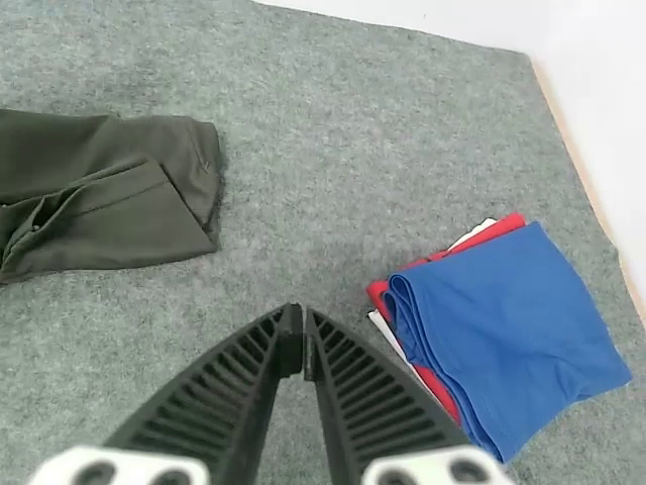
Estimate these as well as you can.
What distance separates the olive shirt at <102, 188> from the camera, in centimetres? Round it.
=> 35 centimetres.
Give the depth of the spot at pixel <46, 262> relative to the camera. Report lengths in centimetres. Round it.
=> 32 centimetres.
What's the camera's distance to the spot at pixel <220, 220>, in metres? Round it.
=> 0.37 metres.
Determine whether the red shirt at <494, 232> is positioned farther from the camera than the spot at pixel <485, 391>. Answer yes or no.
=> Yes.
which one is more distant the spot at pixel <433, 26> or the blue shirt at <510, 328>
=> The spot at pixel <433, 26>.
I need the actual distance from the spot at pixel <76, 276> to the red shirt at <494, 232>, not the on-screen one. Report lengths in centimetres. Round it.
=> 33 centimetres.
